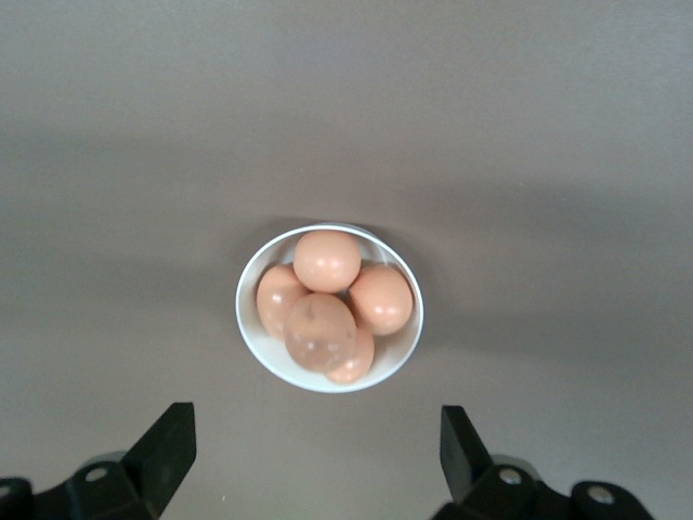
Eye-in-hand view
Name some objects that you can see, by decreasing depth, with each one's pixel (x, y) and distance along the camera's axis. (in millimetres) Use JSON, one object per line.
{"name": "white bowl", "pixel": [393, 351], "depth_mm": 281}
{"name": "brown egg", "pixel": [358, 364], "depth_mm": 271}
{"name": "brown egg", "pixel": [279, 288], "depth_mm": 268}
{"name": "brown egg", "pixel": [380, 298], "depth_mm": 255}
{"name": "brown egg", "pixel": [328, 261], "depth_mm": 243}
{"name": "brown egg", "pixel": [319, 330], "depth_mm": 239}

